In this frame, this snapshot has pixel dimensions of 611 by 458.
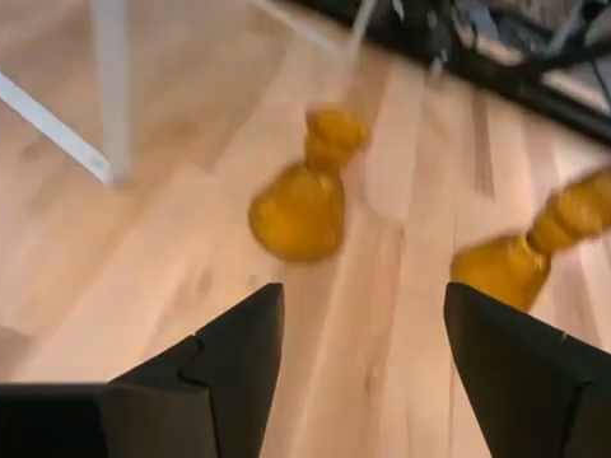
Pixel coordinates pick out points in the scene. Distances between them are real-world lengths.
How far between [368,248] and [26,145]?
9.77 inches

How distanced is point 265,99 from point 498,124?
30.3cm

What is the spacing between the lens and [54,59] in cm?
34.5

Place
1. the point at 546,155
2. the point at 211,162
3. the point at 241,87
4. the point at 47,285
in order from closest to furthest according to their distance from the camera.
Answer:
the point at 47,285 < the point at 211,162 < the point at 241,87 < the point at 546,155

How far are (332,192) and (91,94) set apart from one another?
21.4 centimetres

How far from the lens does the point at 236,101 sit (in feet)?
1.262

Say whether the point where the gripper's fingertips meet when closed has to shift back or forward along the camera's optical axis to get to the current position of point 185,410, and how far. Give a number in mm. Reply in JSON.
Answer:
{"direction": "back", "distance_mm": 58}

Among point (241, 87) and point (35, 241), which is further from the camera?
point (241, 87)

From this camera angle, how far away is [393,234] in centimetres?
33.5

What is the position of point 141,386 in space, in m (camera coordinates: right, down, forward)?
(-0.023, 0.022, 0.058)

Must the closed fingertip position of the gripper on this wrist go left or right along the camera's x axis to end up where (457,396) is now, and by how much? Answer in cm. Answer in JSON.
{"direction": "right", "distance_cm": 8.4}

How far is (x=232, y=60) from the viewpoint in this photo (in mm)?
424

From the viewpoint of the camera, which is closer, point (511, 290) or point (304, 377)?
point (304, 377)

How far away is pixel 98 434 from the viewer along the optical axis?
3.7 cm

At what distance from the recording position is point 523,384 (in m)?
0.069

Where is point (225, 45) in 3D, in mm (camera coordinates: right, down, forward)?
(-83, -193, 437)

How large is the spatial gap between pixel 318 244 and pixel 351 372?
8.5cm

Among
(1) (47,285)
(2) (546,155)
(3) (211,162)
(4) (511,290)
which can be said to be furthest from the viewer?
(2) (546,155)

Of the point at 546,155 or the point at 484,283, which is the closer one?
the point at 484,283

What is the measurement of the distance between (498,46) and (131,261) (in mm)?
642

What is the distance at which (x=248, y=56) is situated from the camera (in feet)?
1.434

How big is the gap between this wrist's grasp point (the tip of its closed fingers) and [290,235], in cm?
16.7

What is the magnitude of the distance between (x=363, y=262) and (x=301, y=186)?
0.086 meters

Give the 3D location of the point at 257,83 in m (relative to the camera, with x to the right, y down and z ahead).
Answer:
(-0.047, -0.145, 0.412)

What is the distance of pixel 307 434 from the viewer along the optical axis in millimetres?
222

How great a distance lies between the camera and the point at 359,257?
12.26 inches

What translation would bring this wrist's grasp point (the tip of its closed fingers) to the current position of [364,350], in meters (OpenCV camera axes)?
(0.022, 0.059, 0.156)
